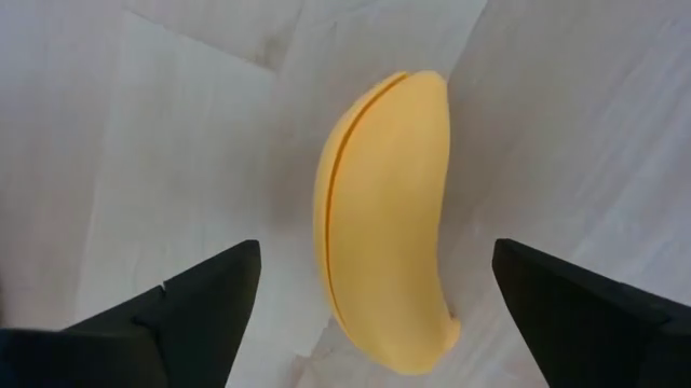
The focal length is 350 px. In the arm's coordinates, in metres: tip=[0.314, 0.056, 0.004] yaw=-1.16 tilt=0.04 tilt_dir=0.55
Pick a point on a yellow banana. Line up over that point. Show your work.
Yellow banana: pixel (384, 216)
Spot straight below the gripper: (380, 258)
Gap right in the picture ≈ -0.001 m
Gap up in the picture ≈ 0.020 m
Picture right, in the arm's axes = (cos(yaw), sin(yaw)) = (cos(-1.16), sin(-1.16)) = (0.399, -0.917)
Picture up, in the arm's axes = (-sin(yaw), cos(yaw)) = (0.917, 0.399)
Move = gap right × picture right + gap up × picture up = -0.001 × (0.399, -0.917) + 0.020 × (0.917, 0.399) = (0.018, 0.009) m
Goal = tip + move = (0.314, 0.056) + (0.018, 0.009) = (0.332, 0.065) m
Distance to move = √(0.018² + 0.009²) = 0.02012 m
Lined up before moving (within 0.02 m)? 0.02012 ≥ 0.02, so no
